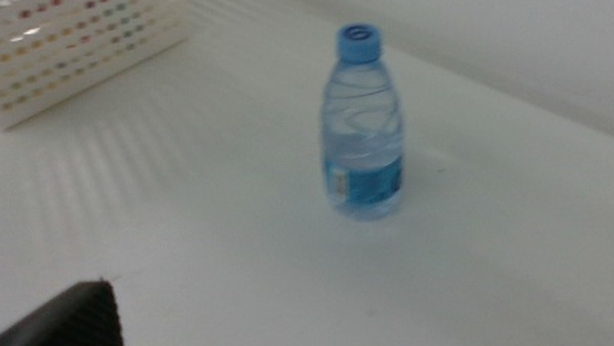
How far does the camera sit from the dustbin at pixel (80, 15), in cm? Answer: The z-distance from the camera to the dustbin at pixel (80, 15) is 66.9 cm.
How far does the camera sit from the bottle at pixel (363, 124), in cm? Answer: The z-distance from the camera to the bottle at pixel (363, 124) is 50.4 cm.
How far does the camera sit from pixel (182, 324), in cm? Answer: The z-distance from the camera to pixel (182, 324) is 49.3 cm.
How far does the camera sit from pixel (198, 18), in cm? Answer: The z-distance from the camera to pixel (198, 18) is 80.7 cm.
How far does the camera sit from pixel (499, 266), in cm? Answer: The z-distance from the camera to pixel (499, 266) is 52.1 cm.
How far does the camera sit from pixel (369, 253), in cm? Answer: The z-distance from the camera to pixel (369, 253) is 53.5 cm.
